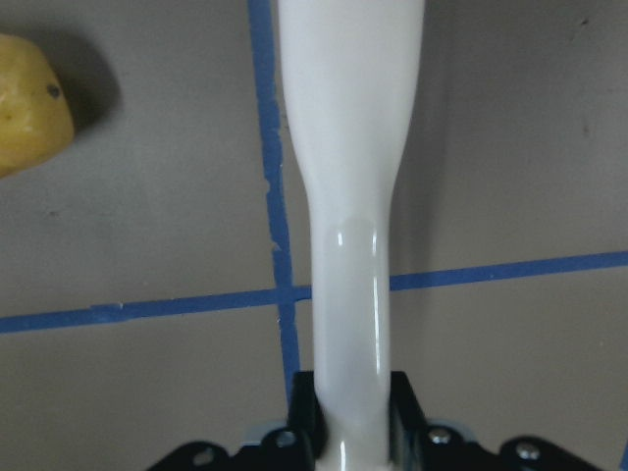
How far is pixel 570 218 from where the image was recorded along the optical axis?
254 mm

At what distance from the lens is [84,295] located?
0.24m

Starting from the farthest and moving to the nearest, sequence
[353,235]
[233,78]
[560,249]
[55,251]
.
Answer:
1. [560,249]
2. [55,251]
3. [233,78]
4. [353,235]

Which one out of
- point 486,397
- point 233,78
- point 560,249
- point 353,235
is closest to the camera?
point 353,235

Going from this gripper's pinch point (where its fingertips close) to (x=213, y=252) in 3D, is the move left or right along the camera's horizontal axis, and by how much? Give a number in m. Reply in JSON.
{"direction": "left", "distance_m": 0.066}

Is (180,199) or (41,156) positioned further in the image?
(180,199)

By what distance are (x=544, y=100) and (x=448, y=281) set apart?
0.351 ft

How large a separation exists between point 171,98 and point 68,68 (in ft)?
0.14

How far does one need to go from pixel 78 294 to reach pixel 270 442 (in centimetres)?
17.1

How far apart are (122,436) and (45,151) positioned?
19.0 centimetres

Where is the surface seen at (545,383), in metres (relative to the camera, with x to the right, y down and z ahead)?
(0.149, 0.100, 0.299)

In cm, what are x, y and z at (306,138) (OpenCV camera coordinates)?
(-0.4, -2.7, 13.2)

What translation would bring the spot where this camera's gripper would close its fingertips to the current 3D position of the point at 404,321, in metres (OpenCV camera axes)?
(0.039, -0.008, 0.108)

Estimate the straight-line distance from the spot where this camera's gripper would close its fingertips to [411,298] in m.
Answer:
0.11

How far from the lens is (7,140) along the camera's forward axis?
0.516 ft

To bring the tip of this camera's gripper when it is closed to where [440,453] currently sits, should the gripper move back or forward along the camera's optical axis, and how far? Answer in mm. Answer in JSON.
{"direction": "back", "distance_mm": 54}

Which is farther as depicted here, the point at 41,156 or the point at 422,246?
the point at 422,246

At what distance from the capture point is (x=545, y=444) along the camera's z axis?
0.11 m

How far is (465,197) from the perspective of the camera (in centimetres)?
24.2

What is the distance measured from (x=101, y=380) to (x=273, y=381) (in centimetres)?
9.8

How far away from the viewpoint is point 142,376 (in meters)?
0.26

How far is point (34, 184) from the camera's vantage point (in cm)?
21.3

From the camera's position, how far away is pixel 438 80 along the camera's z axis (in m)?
0.22

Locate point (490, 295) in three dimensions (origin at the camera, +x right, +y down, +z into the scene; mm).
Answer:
(101, 38, 268)

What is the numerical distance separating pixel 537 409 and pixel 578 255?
11.5 centimetres

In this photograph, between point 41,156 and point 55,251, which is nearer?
point 41,156

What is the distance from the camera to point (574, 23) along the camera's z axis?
0.701 ft
